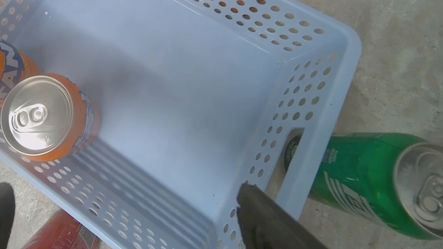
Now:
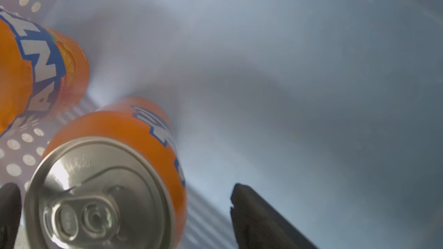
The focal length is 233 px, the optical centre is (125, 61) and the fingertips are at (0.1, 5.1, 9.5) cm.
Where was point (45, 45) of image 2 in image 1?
[11, 49]
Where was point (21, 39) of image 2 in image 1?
out of view
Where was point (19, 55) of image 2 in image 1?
out of view
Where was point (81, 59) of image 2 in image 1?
[34, 66]
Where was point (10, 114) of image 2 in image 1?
out of view
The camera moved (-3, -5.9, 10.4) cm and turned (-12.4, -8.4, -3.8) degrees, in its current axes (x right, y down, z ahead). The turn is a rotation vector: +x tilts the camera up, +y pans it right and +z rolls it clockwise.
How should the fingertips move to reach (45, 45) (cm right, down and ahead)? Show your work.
Match in image 1: (11, 49)
Lens distortion: small
With the camera's turn undone = (11, 49) rotated by (12.4, 8.4, 3.8) degrees = (50, -7)
Shift in y = -7 − 45 = -52 px
Pixels from centre = -7 − 61 = -68 px
Depth = (focal length × move down − pixels from centre × move ahead) / shift = (233 × (-5.9) − (-68) × 10.4) / (-52) = (-1374.7 − (-707.2)) / (-52) = -667.5 / (-52) = 12.8 cm
Right of the camera = (x − centre x) × depth / focal length = (45 − 125) × 12.8 / 233 = -4.4 cm
Down from the camera = (y − centre y) × depth / focal length = (45 − 61) × 12.8 / 233 = -0.9 cm
Offset = (right, down, depth) − fingertips = (-4.4, -0.9, 12.8) − (0.1, 5.1, 9.5) = (-4.5, -6.0, 3.3) cm
Would the fingertips close on that exact spot? no
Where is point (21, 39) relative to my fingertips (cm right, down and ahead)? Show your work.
Match in image 1: out of view, so can't triangulate
Depth by eye ≈ 10.9 cm
Right of the camera = (x − centre x) × depth / focal length = (21 − 125) × 10.9 / 233 = -4.9 cm
Down from the camera = (y − centre y) × depth / focal length = (39 − 61) × 10.9 / 233 = -1.0 cm
Offset = (right, down, depth) − fingertips = (-4.9, -1.0, 10.9) − (0.1, 5.1, 9.5) = (-5.0, -6.1, 1.4) cm
Would the fingertips close on that exact spot? no
